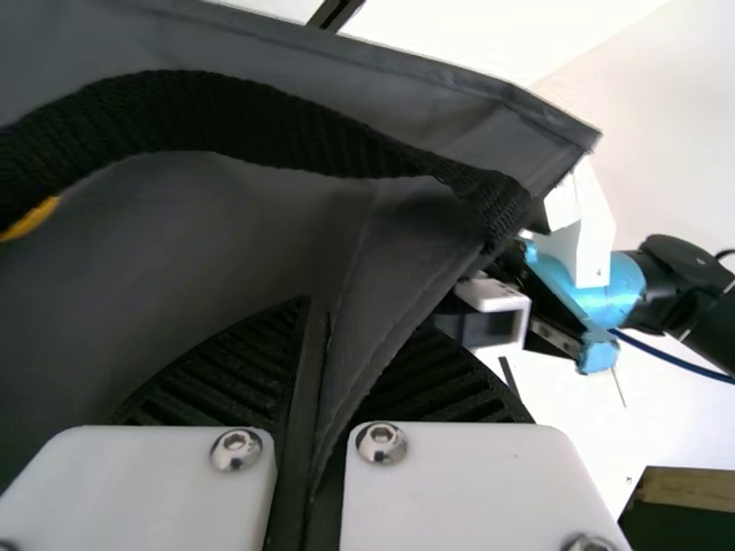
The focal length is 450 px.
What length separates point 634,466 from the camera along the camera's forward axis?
0.734 meters

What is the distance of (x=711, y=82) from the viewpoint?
0.596 meters

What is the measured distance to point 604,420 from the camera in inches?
27.48

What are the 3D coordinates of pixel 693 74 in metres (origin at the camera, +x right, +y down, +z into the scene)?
(0.447, -0.267, 0.609)

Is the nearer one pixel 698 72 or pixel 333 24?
pixel 333 24

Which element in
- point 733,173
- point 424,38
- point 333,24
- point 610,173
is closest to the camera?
point 333,24

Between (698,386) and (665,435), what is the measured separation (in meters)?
0.105

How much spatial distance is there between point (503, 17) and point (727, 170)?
1.221 feet

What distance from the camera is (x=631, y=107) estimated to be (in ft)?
2.182

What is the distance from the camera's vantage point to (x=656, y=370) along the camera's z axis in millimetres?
706

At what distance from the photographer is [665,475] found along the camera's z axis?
2181 millimetres

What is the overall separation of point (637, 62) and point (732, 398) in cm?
51.0

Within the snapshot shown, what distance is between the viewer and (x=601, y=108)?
0.694 metres

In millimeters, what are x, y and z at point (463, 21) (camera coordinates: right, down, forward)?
(107, -275, 494)

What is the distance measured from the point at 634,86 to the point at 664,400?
488 millimetres

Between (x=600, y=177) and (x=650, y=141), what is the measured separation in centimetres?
8.4

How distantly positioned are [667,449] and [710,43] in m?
0.608

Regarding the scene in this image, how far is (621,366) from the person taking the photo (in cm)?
74.3

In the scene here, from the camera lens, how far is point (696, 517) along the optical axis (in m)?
1.906

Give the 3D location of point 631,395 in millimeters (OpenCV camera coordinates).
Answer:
(440, 212, 741)

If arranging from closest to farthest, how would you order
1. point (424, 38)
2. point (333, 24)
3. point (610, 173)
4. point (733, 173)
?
point (333, 24) < point (424, 38) < point (733, 173) < point (610, 173)

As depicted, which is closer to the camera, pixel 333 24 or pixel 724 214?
pixel 333 24
